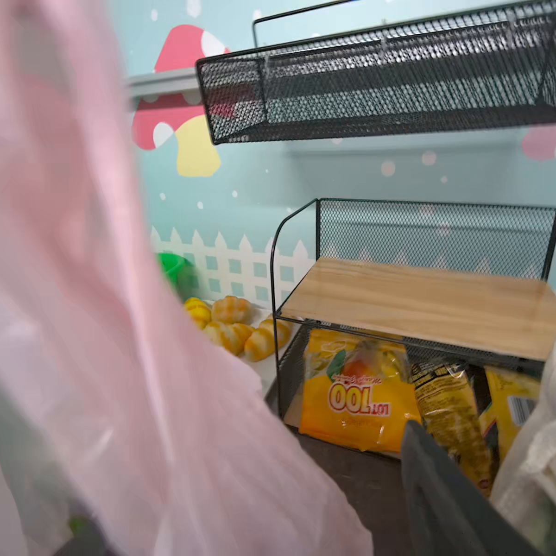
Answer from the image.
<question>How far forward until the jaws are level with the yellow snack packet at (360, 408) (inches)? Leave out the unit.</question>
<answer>6.9</answer>
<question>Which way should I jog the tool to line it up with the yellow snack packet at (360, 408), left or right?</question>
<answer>right</answer>
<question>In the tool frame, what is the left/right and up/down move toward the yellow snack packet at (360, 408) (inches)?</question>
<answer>right: 2.7, down: 7.6</answer>
